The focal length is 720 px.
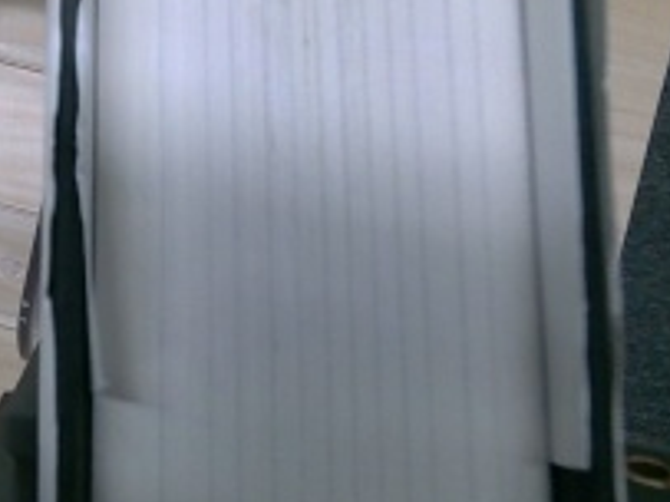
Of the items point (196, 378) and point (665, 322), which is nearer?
point (196, 378)

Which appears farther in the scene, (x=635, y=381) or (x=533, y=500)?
(x=635, y=381)

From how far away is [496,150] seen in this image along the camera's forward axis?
6.8 centimetres

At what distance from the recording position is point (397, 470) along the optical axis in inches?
2.50

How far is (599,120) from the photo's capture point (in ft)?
0.221

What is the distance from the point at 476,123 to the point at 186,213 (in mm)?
27

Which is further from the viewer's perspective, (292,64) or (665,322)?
(665,322)

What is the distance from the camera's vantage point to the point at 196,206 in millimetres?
63

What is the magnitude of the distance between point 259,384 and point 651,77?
284 millimetres

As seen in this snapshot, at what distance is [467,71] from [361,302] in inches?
0.89

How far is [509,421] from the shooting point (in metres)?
0.065

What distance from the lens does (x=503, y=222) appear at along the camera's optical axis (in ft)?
0.221

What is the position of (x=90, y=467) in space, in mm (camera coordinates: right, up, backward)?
(-22, -19, -60)

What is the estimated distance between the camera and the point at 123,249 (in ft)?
0.204

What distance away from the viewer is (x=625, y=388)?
39.51 inches

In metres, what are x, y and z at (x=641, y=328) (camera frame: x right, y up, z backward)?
(0.386, -0.103, -1.012)

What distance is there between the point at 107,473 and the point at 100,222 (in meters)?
0.022

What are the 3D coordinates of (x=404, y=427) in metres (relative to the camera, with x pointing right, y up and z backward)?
(0.006, -0.015, -0.064)

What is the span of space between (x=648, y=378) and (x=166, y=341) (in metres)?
1.043

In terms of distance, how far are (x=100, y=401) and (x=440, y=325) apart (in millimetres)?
31

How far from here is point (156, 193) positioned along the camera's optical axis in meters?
0.063
